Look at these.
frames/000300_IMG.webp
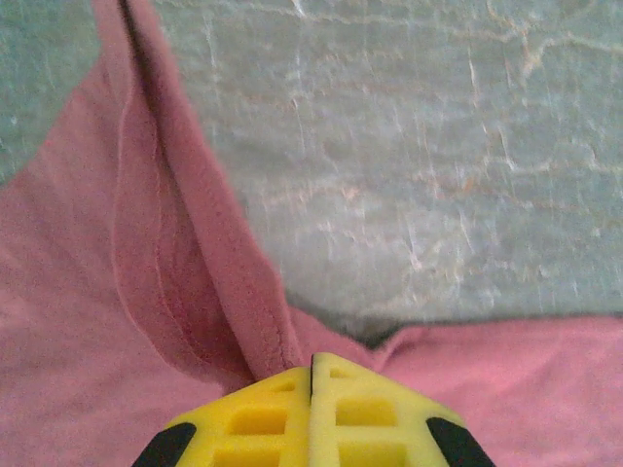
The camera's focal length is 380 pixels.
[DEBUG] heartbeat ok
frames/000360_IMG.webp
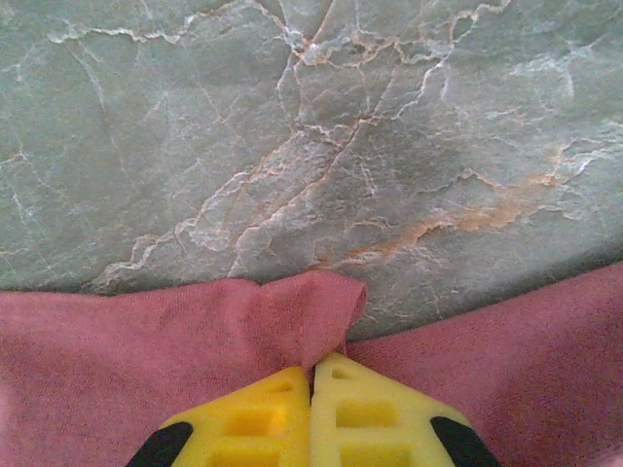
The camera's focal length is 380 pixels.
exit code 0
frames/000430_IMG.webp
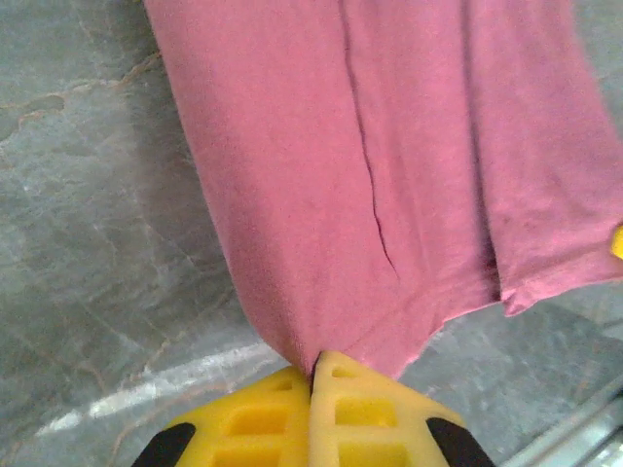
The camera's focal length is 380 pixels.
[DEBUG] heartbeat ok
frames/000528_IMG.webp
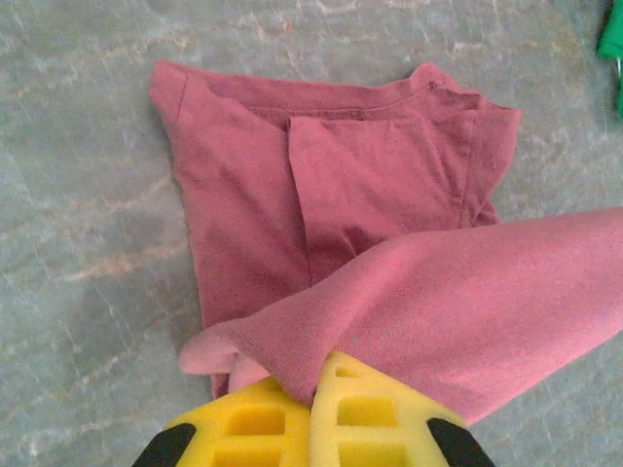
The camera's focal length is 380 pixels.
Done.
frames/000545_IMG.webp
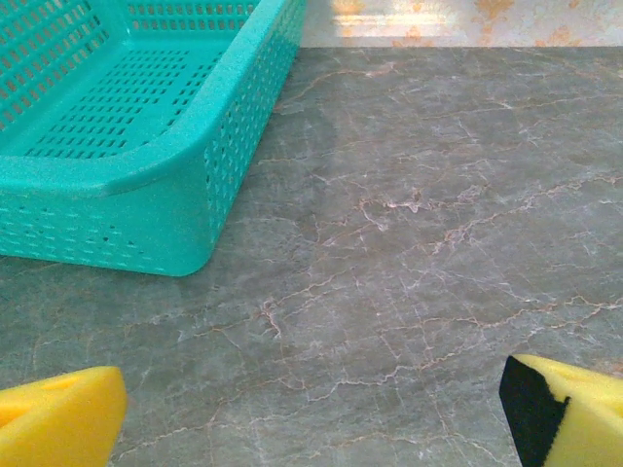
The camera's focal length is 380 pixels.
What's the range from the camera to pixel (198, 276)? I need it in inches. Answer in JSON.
{"estimate_in": 8.3}
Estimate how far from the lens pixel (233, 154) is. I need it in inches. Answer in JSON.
{"estimate_in": 7.7}
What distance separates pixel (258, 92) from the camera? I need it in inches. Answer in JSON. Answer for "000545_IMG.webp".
{"estimate_in": 8.8}
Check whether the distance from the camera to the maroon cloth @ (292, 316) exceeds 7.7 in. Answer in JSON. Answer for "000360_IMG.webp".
{"estimate": false}
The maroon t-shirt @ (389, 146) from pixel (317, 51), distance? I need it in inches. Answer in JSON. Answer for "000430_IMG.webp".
{"estimate_in": 2.0}
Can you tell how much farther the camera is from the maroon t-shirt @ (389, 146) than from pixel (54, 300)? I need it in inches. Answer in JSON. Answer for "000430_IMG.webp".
{"estimate_in": 2.3}
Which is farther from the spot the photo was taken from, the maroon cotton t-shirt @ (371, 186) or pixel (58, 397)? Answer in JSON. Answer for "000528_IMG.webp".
{"estimate": "maroon cotton t-shirt @ (371, 186)"}
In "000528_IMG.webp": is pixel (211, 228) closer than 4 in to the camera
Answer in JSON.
{"estimate": false}
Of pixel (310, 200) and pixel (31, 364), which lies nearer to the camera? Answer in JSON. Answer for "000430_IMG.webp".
{"estimate": "pixel (31, 364)"}
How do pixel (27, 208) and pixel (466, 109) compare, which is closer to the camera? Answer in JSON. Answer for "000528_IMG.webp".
{"estimate": "pixel (27, 208)"}
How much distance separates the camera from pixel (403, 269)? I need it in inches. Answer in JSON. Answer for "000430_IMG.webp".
{"estimate_in": 6.9}
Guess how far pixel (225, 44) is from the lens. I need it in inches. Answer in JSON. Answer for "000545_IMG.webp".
{"estimate_in": 15.3}
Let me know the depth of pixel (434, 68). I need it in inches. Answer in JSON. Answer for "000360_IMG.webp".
{"estimate_in": 3.1}
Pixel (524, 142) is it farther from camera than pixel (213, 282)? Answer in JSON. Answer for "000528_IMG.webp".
{"estimate": true}
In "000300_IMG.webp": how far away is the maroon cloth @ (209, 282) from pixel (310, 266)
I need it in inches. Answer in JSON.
{"estimate_in": 1.9}
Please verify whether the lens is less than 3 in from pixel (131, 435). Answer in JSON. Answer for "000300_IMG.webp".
{"estimate": false}
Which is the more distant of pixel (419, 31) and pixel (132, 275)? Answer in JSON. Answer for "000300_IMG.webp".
{"estimate": "pixel (419, 31)"}
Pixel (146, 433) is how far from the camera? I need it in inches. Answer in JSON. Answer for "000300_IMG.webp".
{"estimate_in": 6.9}
